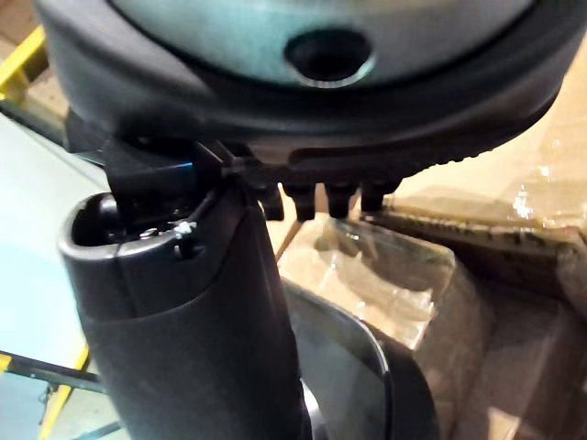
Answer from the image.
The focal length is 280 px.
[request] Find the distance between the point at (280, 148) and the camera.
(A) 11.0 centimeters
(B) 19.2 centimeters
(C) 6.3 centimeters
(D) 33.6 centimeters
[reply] C
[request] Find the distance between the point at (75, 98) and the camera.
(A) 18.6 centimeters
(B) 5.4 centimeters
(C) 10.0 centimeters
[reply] B
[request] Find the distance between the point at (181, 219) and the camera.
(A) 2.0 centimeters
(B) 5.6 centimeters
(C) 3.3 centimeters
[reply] B
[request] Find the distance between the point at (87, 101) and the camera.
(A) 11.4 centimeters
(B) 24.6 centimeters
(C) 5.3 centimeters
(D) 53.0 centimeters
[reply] C
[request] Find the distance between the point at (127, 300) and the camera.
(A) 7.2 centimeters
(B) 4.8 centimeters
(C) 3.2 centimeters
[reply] B
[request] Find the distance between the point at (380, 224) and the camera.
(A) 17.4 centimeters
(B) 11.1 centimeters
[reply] A
